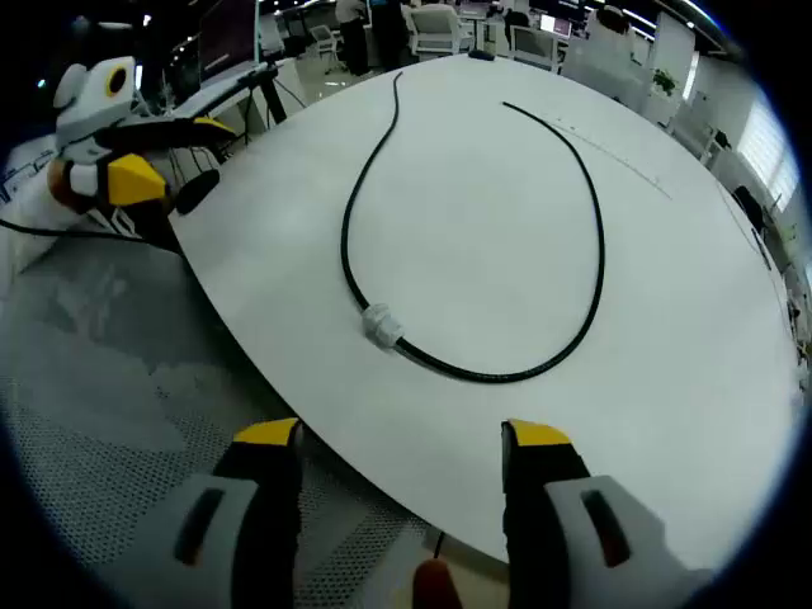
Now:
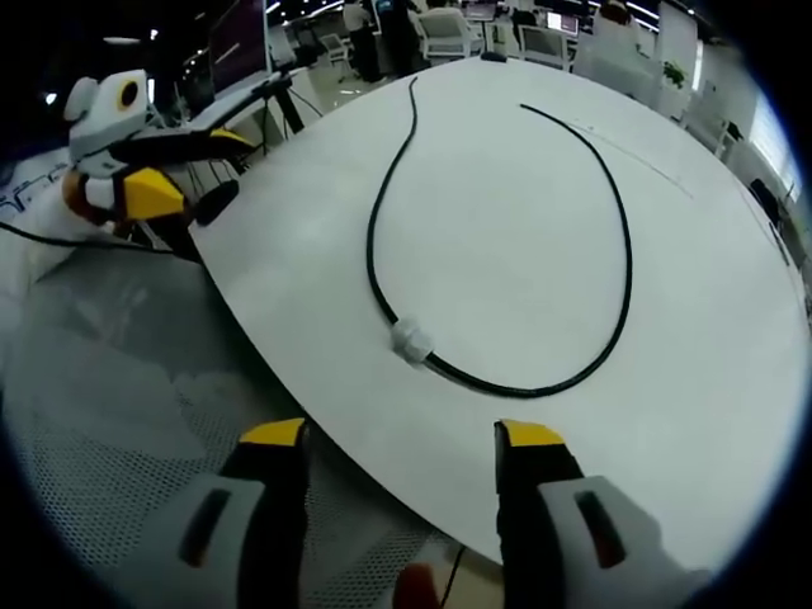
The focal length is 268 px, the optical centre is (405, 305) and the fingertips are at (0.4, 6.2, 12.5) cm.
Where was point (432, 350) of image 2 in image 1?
[401, 335]
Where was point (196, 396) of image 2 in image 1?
[174, 388]
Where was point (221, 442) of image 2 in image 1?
[200, 434]
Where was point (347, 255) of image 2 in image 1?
[324, 245]
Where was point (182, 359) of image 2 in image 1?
[160, 350]
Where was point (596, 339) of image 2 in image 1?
[566, 328]
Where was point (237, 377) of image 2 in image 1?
[216, 367]
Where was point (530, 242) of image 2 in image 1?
[504, 235]
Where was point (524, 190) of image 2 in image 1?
[501, 185]
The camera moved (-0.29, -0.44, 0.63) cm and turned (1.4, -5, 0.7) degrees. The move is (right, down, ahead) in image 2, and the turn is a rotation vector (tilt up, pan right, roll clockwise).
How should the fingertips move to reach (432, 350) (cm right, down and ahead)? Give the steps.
In image 1: (401, 335)
Lens distortion: small
Without the rotation = (401, 335) rotated by (-1.4, 5, -0.7) degrees = (425, 342)
Disparity in y = 342 - 350 = -8 px, too small to triangulate
Depth ≈ 18.7 cm
Right of the camera = (x - centre x) · depth / focal length = (432 - 405) · 18.7 / 268 = 1.9 cm
Down from the camera = (y - centre y) · depth / focal length = (350 - 305) · 18.7 / 268 = 3.1 cm
Offset = (right, down, depth) - fingertips = (1.9, 3.1, 18.7) - (0.4, 6.2, 12.5) = (1.5, -3.1, 6.2) cm
Between the fingers? no
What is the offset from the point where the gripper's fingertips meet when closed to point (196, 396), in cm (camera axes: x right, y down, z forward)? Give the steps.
In image 1: (174, 388)
Lens distortion: too large to triangulate
Depth ≈ 15.9 cm
Right of the camera ≈ -17.0 cm
Down from the camera ≈ 7.4 cm
Offset = (right, down, depth) - fingertips = (-17.0, 7.4, 15.9) - (0.4, 6.2, 12.5) = (-17.4, 1.2, 3.4) cm
Between the fingers? no
